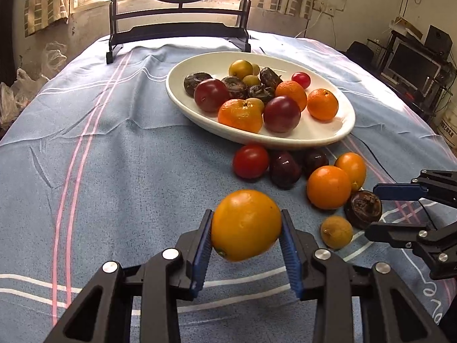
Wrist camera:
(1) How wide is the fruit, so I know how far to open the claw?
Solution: 0.037 meters
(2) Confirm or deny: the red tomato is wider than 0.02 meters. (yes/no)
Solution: yes
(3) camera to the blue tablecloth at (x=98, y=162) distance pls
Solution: 0.160 meters
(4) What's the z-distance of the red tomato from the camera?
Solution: 0.169 meters
